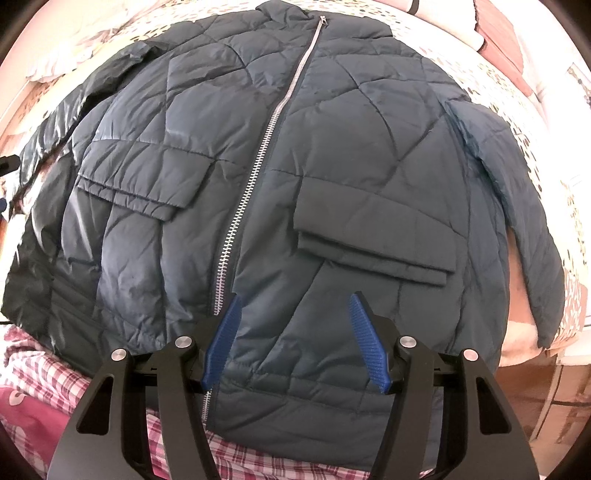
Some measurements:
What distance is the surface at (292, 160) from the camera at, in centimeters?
16.4
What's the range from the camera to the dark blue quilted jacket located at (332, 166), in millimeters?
165
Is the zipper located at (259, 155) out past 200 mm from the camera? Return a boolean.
False
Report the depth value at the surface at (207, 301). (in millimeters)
149
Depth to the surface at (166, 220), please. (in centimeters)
14.7
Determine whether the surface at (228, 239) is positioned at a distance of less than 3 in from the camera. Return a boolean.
False
